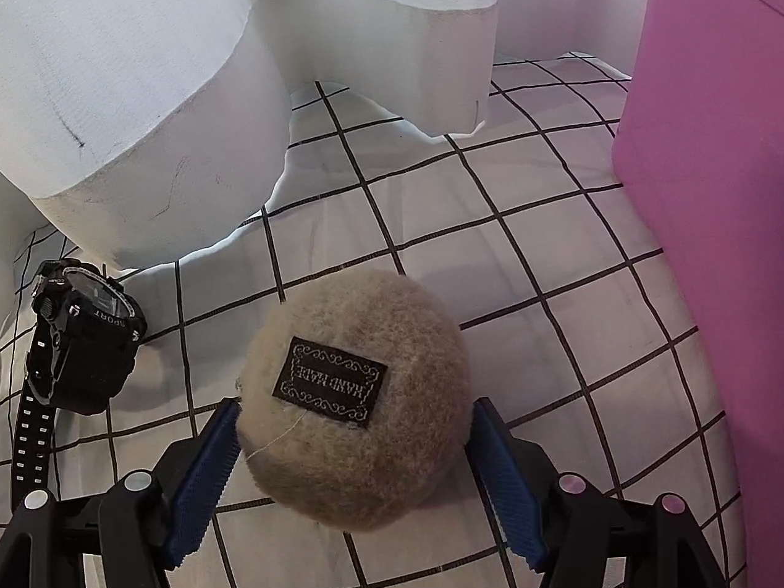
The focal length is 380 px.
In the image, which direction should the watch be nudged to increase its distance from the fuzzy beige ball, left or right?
Left.
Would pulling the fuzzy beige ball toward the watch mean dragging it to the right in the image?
No.
